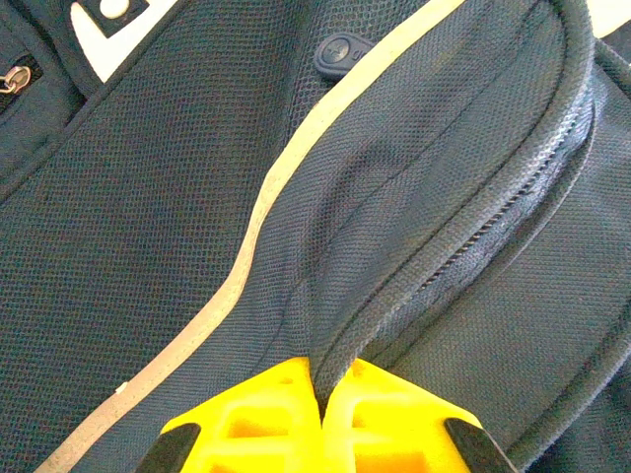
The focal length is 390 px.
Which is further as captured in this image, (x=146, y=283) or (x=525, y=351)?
(x=146, y=283)

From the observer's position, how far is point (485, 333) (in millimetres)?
109

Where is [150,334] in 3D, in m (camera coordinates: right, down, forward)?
(-0.061, 0.037, 0.142)

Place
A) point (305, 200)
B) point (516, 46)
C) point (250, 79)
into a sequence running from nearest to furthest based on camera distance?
point (516, 46) < point (305, 200) < point (250, 79)

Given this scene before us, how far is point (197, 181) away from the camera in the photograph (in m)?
0.14

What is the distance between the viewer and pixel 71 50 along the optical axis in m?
0.17

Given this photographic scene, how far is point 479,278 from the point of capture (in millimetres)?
112

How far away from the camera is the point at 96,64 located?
16.5 centimetres

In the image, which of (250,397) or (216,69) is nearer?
(250,397)

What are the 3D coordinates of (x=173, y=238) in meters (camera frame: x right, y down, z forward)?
(-0.053, 0.002, 0.143)

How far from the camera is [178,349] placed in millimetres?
134

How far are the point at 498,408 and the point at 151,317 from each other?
0.384ft

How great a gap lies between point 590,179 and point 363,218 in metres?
0.07

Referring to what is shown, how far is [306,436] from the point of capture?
6.0cm

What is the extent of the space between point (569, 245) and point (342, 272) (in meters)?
0.07

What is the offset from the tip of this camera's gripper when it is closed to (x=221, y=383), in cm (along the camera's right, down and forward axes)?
(-3.2, 1.3, 3.0)

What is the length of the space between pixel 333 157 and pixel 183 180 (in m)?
0.06

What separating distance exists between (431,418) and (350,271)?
4.0cm

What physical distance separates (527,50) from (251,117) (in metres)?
0.09

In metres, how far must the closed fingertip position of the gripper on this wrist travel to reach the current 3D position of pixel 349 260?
0.03

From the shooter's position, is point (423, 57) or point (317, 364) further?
point (423, 57)

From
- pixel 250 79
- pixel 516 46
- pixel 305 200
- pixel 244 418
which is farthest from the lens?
pixel 250 79

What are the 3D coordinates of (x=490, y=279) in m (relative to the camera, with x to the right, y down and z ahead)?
(0.051, 0.013, 0.112)

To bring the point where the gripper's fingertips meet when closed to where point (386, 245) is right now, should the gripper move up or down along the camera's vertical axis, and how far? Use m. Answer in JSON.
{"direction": "up", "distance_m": 0.032}

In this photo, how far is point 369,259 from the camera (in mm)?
93

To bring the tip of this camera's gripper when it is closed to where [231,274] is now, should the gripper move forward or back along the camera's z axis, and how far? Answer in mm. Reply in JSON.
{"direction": "forward", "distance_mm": 39}

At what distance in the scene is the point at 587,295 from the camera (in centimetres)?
11.0
